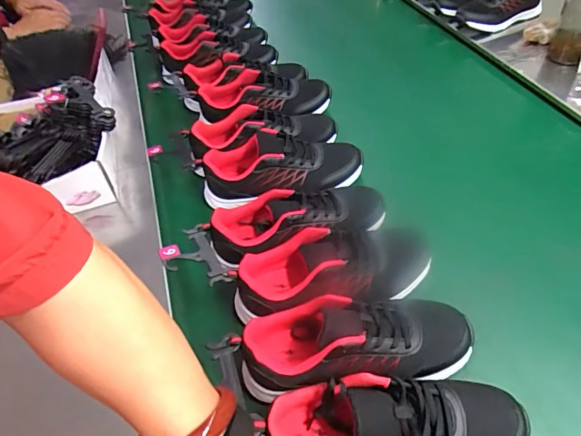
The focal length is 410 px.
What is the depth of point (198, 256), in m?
0.509
